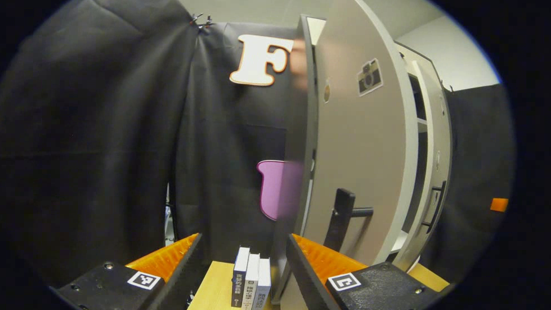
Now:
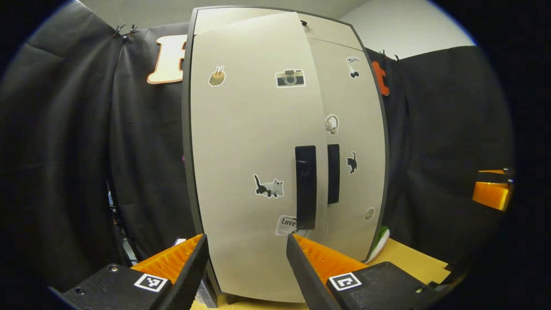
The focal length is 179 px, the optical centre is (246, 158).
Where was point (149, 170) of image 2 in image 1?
[218, 172]
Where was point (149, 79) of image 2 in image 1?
[232, 77]
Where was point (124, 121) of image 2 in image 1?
[198, 117]
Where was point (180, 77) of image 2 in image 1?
[269, 80]
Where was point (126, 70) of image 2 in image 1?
[203, 63]
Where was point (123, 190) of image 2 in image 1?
[185, 190]
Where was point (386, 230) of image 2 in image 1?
[418, 256]
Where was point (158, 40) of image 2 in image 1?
[240, 38]
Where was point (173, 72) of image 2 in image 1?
[258, 75]
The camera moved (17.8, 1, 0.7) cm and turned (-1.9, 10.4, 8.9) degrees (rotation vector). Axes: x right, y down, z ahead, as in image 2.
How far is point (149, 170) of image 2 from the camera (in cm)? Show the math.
Match in image 1: (218, 172)
Lens distortion: too large to triangulate
Estimated depth ~ 65.9 cm
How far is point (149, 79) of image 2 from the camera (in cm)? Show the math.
Match in image 1: (232, 77)
Lens distortion: too large to triangulate
Estimated depth ~ 61.6 cm
